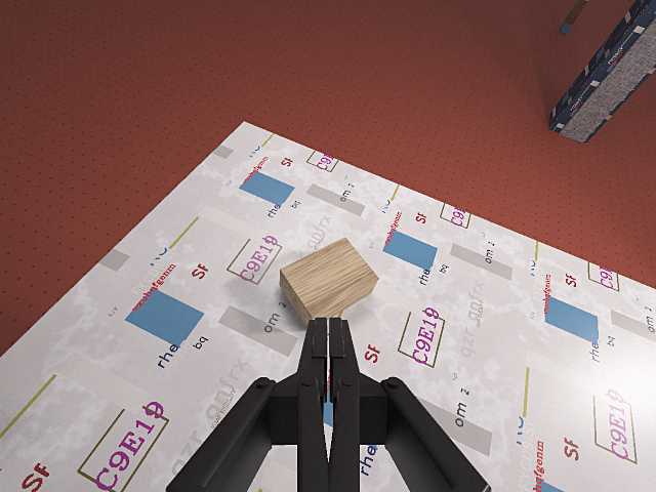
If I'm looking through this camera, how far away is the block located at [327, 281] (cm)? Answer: Its depth is about 27 centimetres.
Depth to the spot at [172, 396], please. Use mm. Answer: About 232 millimetres.
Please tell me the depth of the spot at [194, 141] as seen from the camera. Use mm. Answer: About 1272 millimetres.
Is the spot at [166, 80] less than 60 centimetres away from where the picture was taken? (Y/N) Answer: N.
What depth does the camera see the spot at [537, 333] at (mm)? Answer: Depth: 298 millimetres.
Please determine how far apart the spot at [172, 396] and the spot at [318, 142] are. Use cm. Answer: It's about 125 centimetres.
